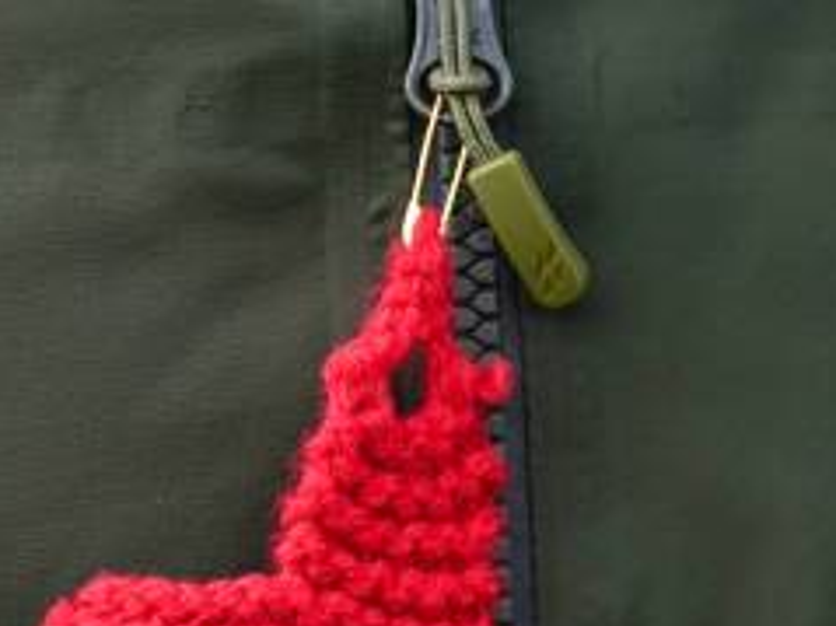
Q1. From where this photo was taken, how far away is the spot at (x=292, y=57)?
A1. about 14.8 inches

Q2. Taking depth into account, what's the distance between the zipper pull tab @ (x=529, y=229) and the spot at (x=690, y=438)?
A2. about 1.1 inches

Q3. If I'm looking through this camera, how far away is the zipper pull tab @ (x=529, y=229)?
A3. about 14.5 inches

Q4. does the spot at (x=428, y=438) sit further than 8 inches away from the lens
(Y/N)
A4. Y

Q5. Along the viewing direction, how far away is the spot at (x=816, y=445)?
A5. about 14.8 inches

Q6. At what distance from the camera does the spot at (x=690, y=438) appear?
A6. about 14.8 inches

